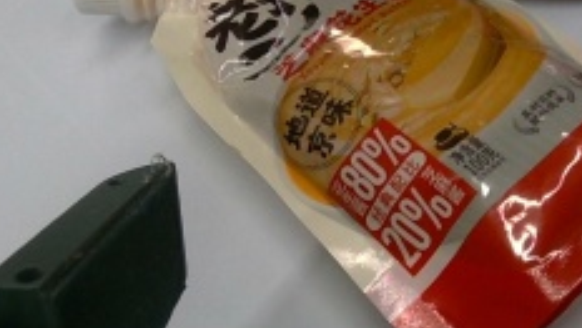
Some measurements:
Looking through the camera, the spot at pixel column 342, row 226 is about 12.5 cm away.
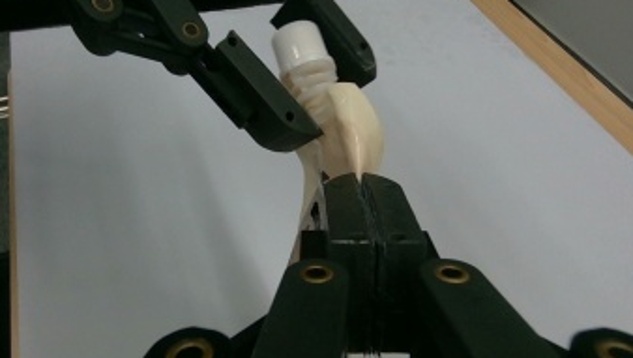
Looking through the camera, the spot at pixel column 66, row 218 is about 28.2 cm away.
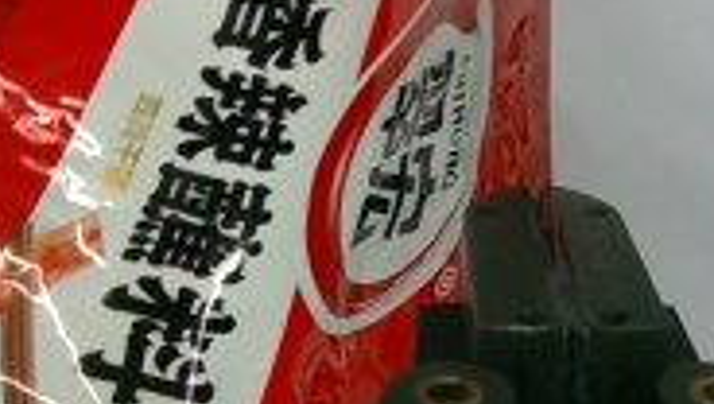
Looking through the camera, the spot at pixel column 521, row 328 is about 8.0 cm away.
